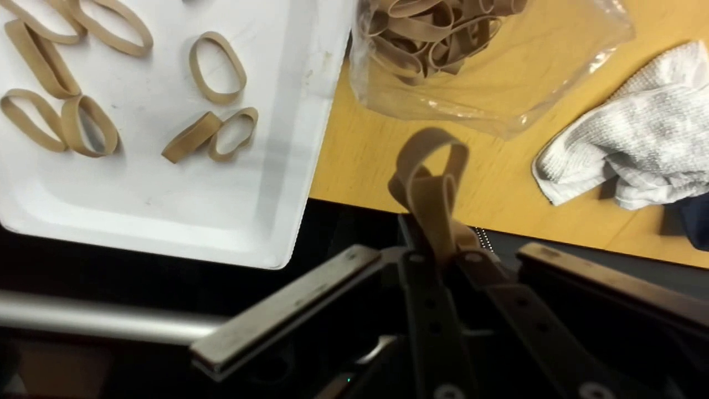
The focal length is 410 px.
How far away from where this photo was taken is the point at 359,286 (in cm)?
11.3

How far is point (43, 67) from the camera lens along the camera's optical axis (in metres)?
0.287

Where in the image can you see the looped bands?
(431, 194)

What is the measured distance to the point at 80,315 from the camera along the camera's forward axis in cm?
43.5

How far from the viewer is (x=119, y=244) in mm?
395

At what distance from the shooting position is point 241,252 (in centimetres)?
40.7

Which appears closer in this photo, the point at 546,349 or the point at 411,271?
the point at 546,349

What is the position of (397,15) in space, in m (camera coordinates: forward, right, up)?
(0.284, 0.031, 0.129)

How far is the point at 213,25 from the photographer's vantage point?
0.914 ft

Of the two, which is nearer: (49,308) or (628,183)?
(49,308)

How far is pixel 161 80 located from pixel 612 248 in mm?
691

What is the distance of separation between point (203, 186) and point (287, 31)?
0.157 m

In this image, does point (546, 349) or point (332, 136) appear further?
point (332, 136)

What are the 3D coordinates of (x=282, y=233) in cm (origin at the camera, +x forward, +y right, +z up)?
(39.3, -6.9, -3.3)

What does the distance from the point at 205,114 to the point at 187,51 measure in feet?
0.158

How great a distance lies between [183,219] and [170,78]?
0.138m

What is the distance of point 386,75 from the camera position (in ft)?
1.039

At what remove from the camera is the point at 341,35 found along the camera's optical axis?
11.11 inches
